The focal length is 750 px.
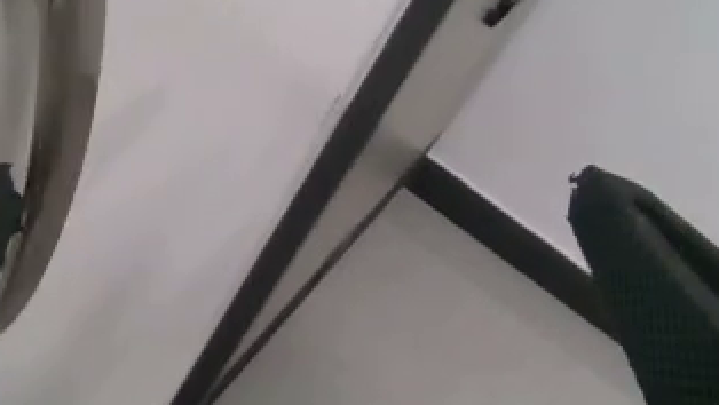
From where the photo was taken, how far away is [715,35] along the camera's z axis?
3.069 ft

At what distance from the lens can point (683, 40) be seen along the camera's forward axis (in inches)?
37.46

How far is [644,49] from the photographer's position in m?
0.969

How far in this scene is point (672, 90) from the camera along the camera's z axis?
38.58 inches

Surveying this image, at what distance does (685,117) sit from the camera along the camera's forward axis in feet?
3.242

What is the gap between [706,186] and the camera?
3.323 ft
